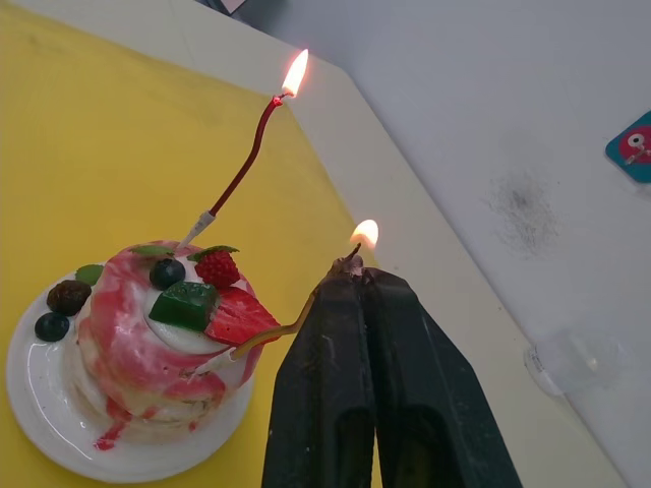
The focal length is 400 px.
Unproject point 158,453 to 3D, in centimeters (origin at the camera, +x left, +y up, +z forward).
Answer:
(7.9, -10.0, 18.8)

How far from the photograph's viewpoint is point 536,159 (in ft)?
1.907

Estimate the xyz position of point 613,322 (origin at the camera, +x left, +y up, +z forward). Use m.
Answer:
(-0.366, -0.101, 0.497)

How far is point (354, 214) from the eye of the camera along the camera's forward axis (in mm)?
480

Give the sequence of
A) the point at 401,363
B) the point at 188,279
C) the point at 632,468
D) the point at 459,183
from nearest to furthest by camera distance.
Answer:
the point at 401,363 → the point at 188,279 → the point at 632,468 → the point at 459,183

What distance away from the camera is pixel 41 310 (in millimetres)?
197

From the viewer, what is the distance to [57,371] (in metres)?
0.182

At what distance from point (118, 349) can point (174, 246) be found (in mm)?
50

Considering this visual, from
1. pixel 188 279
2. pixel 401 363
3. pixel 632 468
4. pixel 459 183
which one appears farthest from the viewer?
pixel 459 183

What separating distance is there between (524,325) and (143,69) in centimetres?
58.2

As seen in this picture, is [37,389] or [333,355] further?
[37,389]

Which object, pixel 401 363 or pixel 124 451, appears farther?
pixel 124 451

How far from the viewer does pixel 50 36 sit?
1.123 ft

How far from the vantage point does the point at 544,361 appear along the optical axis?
0.500m

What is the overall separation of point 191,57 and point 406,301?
1.638 feet

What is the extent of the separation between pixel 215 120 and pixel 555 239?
18.82 inches

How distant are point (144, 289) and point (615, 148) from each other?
59.1cm

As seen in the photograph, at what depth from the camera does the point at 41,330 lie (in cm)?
18.7

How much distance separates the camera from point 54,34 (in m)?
0.348

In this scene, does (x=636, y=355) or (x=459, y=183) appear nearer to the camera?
(x=636, y=355)

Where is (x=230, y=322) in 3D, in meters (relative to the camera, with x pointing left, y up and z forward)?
(0.040, -0.034, 0.169)

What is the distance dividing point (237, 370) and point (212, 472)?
2.69 inches

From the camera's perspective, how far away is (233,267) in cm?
17.9
